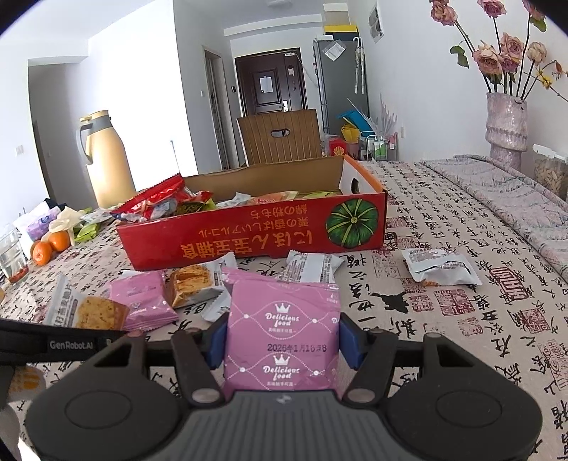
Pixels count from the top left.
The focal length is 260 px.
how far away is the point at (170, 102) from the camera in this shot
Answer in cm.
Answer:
roughly 228.7 centimetres
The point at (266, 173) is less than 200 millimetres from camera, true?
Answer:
no
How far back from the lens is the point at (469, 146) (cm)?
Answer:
roughly 81.9 centimetres
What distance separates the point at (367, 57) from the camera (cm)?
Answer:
roughly 210.4 centimetres
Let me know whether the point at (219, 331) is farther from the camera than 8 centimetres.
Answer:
yes
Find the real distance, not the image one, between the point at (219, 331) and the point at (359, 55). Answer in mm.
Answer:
roughly 3231 millimetres
